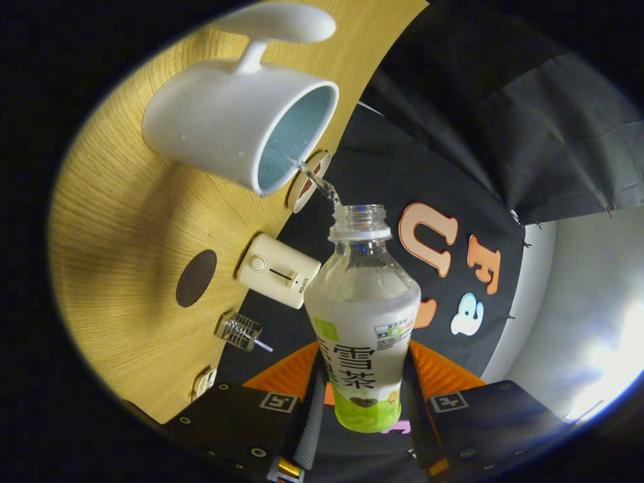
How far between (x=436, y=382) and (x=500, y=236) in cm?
131.2

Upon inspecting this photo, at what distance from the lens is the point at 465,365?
0.748 metres

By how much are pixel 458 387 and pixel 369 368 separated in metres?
0.046

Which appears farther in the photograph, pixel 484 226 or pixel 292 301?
pixel 484 226

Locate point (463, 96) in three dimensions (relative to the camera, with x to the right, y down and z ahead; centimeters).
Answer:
(50.6, -68.6, 54.5)

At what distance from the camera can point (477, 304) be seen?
0.823 metres

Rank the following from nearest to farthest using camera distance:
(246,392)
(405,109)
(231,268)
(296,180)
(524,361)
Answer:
(246,392)
(231,268)
(296,180)
(405,109)
(524,361)

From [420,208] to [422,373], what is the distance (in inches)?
33.90

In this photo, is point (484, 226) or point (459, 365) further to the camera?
point (484, 226)

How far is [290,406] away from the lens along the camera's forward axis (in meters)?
0.062

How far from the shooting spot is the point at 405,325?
87 mm

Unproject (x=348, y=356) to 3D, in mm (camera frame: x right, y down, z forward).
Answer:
(10, 63, 92)

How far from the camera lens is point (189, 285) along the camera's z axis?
240mm

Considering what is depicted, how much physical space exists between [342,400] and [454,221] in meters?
0.985

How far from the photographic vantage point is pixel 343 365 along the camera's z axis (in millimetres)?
95

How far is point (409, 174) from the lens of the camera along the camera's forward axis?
0.850 metres

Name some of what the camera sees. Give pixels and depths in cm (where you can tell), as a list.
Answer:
- dark brown round coaster (195, 278): 25.2 cm
- clear plastic bottle (362, 314)
- light wood-grain table (113, 221)
- white ceramic cup (237, 121)

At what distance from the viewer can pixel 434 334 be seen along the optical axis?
2.385 feet
